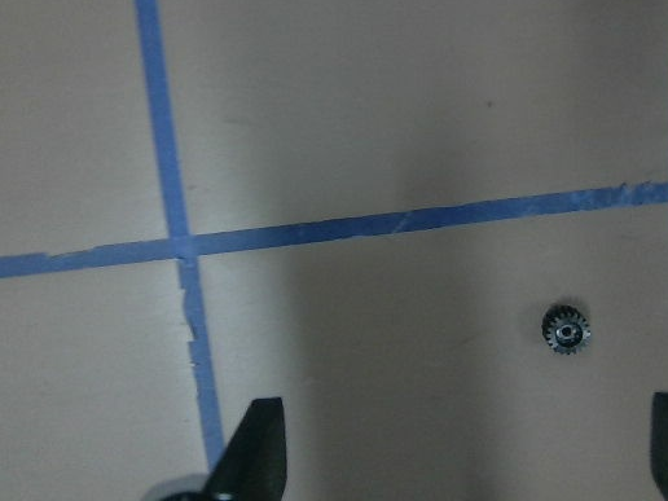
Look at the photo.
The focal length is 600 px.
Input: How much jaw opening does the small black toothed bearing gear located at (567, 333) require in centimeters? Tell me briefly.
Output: About 2.6 centimeters.
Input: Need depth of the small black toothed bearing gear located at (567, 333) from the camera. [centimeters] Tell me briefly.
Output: Estimated at 29.5 centimeters.
